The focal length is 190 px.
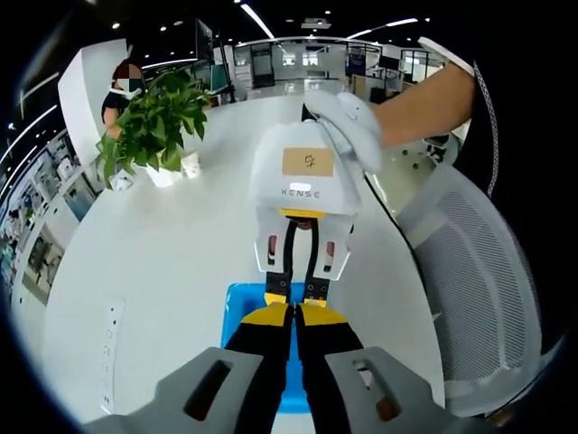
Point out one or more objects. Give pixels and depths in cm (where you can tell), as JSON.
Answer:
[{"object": "container", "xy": [239, 312], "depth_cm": 24.1}, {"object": "mesh chair", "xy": [479, 272]}]

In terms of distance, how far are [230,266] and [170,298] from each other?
13.4cm

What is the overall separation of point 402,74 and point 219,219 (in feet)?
18.471

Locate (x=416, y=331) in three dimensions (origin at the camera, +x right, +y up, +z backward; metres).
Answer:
(0.187, -0.171, -0.206)

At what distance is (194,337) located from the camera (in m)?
0.223

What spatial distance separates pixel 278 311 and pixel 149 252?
0.395m

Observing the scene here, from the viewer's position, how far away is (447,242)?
0.876 feet

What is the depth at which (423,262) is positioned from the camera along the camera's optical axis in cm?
31.0

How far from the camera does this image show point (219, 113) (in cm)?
113.9

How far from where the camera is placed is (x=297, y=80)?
14.722 ft

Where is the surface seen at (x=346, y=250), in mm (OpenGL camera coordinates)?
(46, -27, -160)

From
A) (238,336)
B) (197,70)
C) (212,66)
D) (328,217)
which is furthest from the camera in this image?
(197,70)

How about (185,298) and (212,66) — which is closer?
(185,298)

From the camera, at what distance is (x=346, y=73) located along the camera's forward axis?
4046mm

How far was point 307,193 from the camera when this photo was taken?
9.3cm

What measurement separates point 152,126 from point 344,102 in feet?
1.501

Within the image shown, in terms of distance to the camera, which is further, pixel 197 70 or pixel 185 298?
pixel 197 70

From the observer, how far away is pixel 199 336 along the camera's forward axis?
225 millimetres
